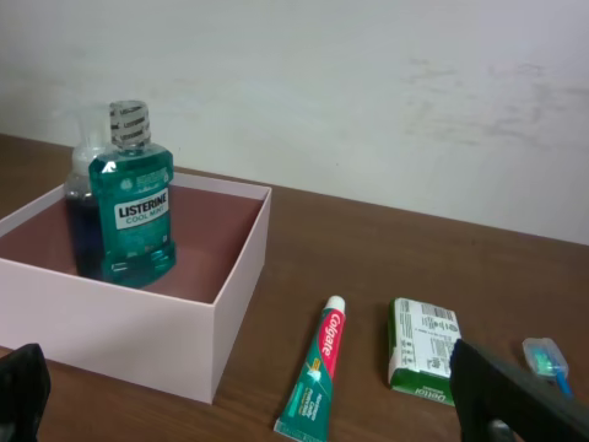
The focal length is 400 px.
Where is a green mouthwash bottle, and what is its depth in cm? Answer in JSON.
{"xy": [133, 172], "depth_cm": 33.7}
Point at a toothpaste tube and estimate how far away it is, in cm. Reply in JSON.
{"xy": [304, 421], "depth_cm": 26.4}
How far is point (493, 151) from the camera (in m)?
0.52
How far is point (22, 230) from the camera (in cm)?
35.3
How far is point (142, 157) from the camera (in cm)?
34.2
